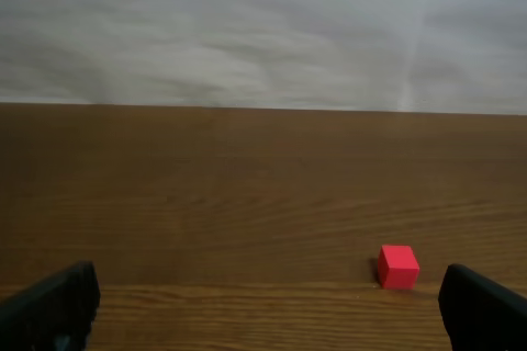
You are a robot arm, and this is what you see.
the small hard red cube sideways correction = right by 10.1 cm
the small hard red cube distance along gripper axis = 16.0 cm
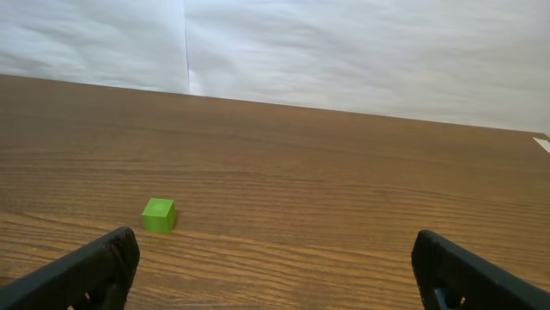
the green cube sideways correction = left by 12.7 cm
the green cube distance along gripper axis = 16.3 cm
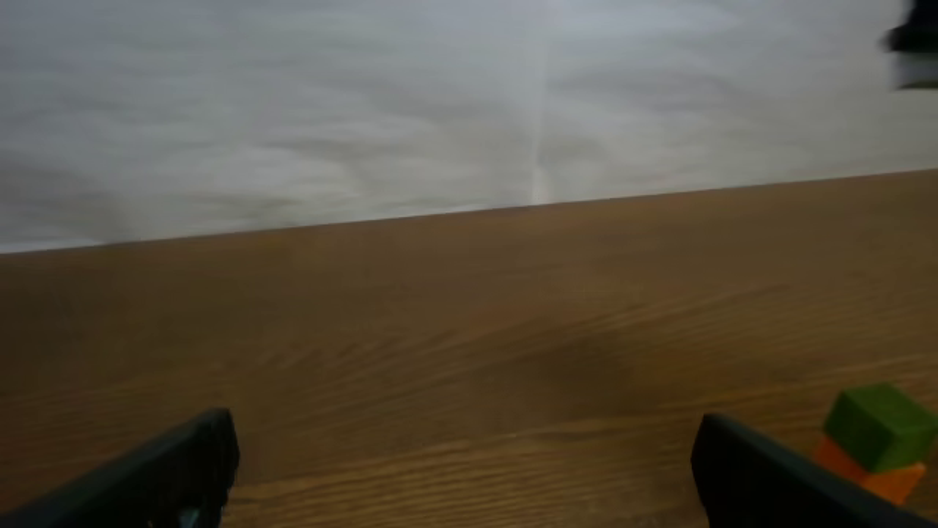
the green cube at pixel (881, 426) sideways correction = right by 18.0 cm
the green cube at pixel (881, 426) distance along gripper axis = 9.5 cm
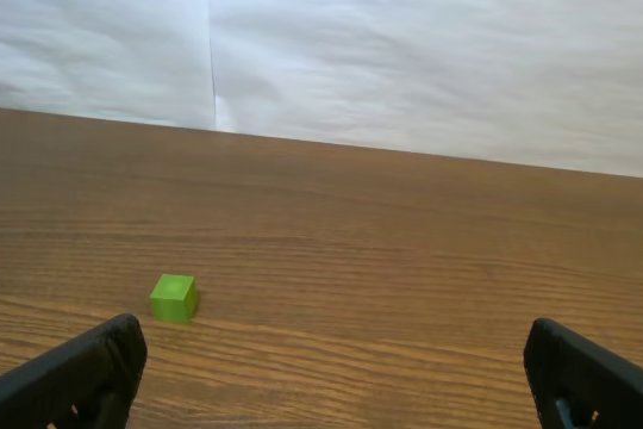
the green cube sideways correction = left by 12.7 cm
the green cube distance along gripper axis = 16.3 cm
